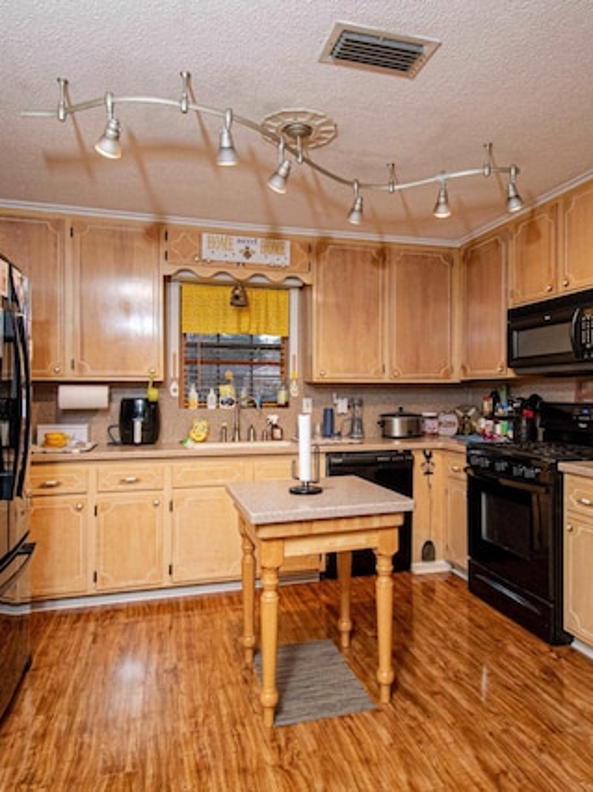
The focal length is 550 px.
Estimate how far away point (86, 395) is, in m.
3.594
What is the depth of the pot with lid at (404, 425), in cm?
414.1
